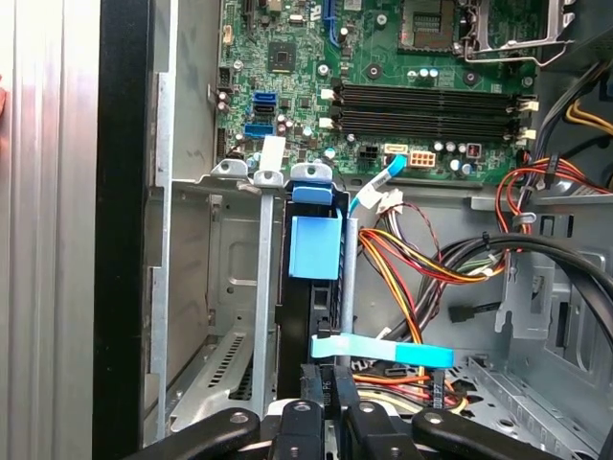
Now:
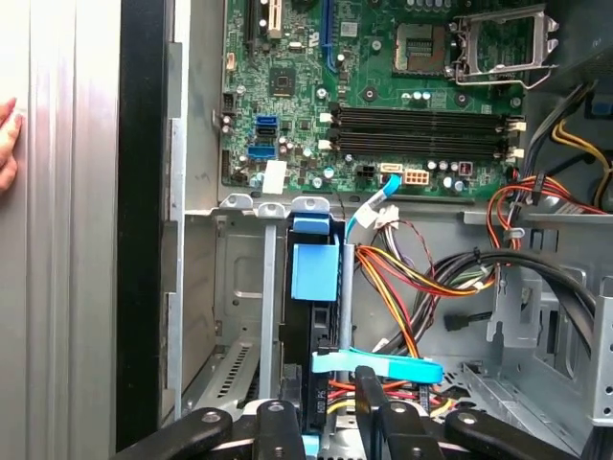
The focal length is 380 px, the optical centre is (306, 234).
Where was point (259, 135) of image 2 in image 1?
[256, 113]
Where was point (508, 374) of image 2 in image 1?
[515, 368]
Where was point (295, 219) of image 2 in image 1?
[294, 188]
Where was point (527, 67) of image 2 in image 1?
[540, 43]
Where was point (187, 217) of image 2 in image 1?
[176, 187]
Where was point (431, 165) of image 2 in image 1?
[438, 146]
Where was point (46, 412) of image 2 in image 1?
[29, 404]
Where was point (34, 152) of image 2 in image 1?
[19, 131]
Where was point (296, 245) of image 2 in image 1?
[295, 218]
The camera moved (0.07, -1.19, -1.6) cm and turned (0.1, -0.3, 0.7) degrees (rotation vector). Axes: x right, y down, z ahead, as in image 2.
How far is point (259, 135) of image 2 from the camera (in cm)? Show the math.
In image 1: (256, 113)
Lens distortion: small
Corrected for the turn = (256, 113) rotated by (-0.1, 0.3, -0.7) degrees = (257, 114)
Disparity in y = 114 - 135 = -21 px
Pixels from centre = 114 - 234 = -120 px
Depth = (focal length * move down - pixels from centre * move ahead) / disparity = (380 * (-1.19) - (-120) * (-1.6)) / (-21) = (-452.2 - 192) / (-21) = -644.2 / (-21) = 30.7 cm
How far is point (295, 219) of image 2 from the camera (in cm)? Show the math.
In image 1: (294, 188)
Lens distortion: small
Corrected for the turn = (294, 188) rotated by (-0.1, 0.3, -0.7) degrees = (295, 189)
Disparity in y = 189 - 219 = -30 px
Pixels from centre = 189 - 234 = -45 px
Depth = (focal length * move down - pixels from centre * move ahead) / disparity = (380 * (-1.19) - (-45) * (-1.6)) / (-30) = (-452.2 - 72) / (-30) = -524.2 / (-30) = 17.5 cm
